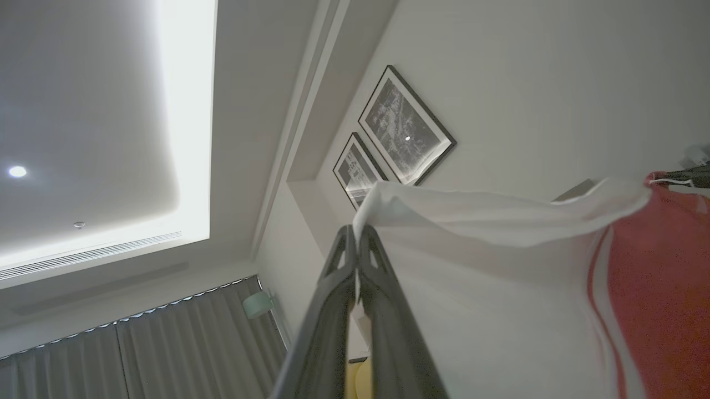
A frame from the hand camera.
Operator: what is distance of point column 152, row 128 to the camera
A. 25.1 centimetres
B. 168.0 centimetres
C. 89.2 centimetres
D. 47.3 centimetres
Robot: B. 168.0 centimetres
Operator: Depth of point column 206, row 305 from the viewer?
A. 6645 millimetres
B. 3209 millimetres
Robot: B. 3209 millimetres
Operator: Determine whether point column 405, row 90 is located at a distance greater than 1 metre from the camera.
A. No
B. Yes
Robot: B. Yes
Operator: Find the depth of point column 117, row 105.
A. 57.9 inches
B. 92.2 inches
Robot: A. 57.9 inches
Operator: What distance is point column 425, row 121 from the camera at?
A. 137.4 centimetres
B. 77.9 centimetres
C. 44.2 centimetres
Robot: A. 137.4 centimetres
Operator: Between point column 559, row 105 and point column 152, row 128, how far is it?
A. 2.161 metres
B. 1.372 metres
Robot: A. 2.161 metres
